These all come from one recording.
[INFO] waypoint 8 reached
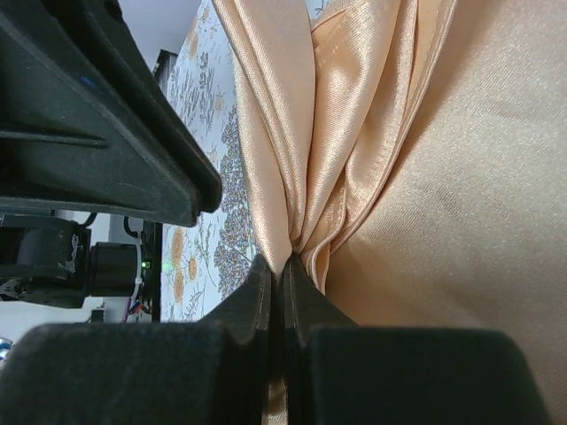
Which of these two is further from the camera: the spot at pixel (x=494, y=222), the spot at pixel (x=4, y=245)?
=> The spot at pixel (x=4, y=245).
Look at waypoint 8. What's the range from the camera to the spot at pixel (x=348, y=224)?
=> 137 mm.
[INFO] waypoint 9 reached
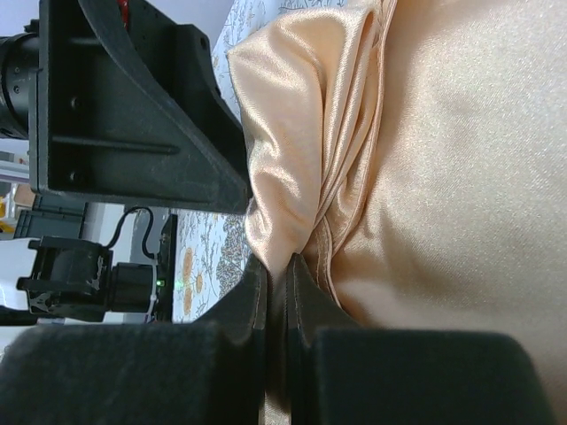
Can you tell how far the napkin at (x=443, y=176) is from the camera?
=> 111 mm.
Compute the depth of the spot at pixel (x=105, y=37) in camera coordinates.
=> 130 mm.
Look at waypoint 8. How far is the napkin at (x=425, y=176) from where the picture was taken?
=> 111 mm.
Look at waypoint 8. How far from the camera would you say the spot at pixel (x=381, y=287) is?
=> 121 mm.
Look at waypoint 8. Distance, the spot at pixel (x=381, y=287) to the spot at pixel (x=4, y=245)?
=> 354 mm.
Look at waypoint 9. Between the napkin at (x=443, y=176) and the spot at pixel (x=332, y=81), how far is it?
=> 57 mm.
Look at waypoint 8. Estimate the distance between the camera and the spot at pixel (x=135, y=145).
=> 103 mm.
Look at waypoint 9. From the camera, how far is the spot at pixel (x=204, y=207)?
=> 140 mm.
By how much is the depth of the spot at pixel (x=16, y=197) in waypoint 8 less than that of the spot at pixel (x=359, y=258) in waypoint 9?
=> 26 mm.
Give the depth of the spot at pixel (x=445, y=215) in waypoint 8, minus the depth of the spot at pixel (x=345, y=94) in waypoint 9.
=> -29 mm.
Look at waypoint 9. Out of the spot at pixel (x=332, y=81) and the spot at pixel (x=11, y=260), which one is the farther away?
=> The spot at pixel (x=11, y=260).
